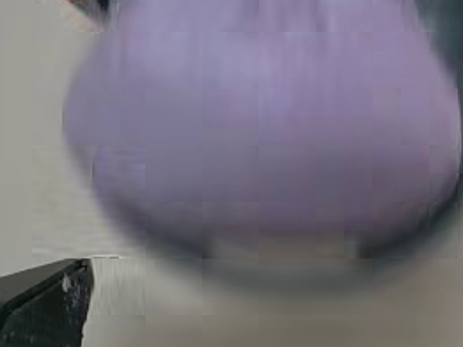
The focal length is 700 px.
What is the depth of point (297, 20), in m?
0.081
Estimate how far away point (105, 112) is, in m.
0.081
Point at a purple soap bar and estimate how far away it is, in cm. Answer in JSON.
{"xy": [265, 92], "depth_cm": 7.8}
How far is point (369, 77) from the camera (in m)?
0.079
